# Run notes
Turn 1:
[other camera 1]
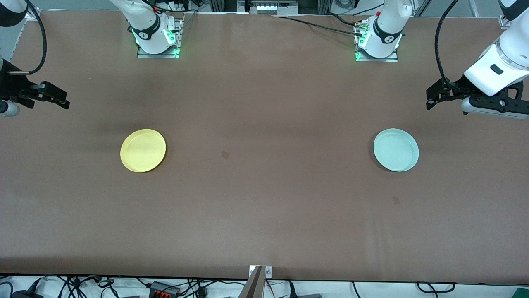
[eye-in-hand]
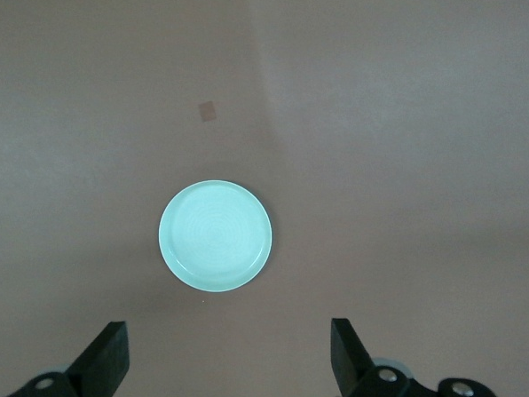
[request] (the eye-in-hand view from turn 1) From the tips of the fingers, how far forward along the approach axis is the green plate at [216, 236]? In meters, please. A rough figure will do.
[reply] 0.41 m
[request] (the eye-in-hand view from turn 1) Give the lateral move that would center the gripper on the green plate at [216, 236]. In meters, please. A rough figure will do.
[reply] Left: 0.05 m
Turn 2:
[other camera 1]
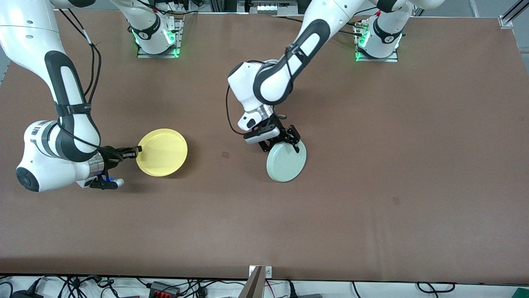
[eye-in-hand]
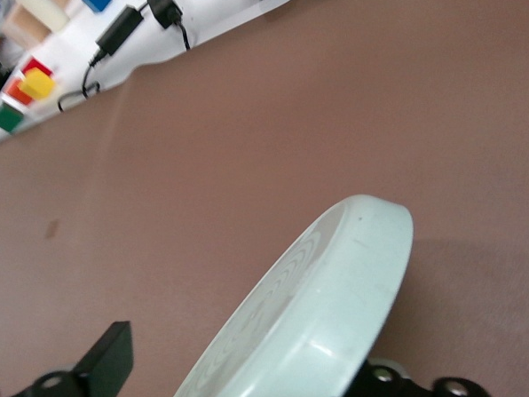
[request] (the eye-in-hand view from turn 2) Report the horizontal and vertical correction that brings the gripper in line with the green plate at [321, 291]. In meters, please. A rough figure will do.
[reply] Right: 0.03 m; up: 0.04 m
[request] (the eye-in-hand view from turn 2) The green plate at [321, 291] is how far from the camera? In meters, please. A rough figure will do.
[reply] 0.11 m
